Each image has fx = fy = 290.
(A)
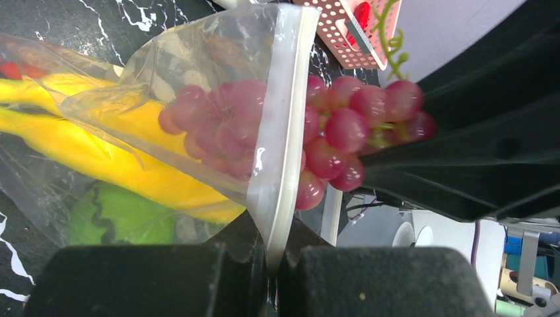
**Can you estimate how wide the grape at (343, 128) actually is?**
0.018 meters

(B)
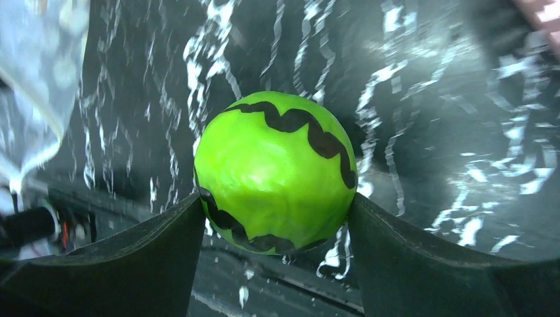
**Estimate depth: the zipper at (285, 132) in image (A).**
0.096 meters

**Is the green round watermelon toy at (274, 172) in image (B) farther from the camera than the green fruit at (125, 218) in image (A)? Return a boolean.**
false

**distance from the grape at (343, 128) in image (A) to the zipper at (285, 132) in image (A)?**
0.032 meters

